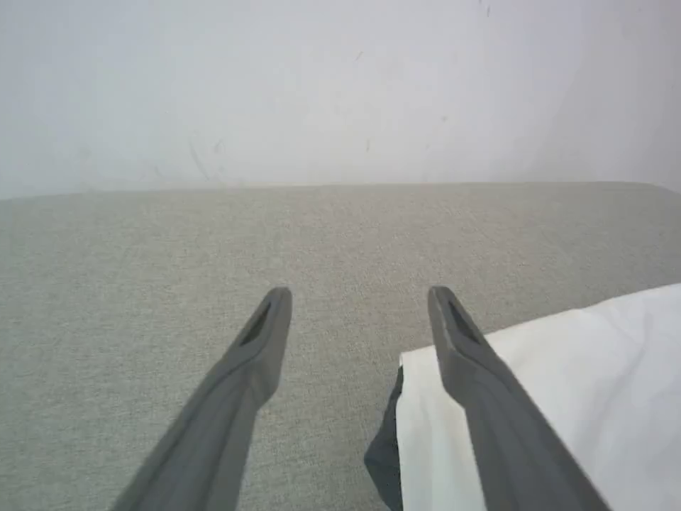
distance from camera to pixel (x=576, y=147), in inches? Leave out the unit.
25.5
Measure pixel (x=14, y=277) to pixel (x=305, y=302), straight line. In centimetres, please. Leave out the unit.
23.5
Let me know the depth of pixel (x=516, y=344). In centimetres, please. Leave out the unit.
21.1
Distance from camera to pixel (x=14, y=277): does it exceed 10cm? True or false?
True
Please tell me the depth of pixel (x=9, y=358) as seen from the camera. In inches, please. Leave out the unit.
9.3
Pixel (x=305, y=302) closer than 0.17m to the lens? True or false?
False
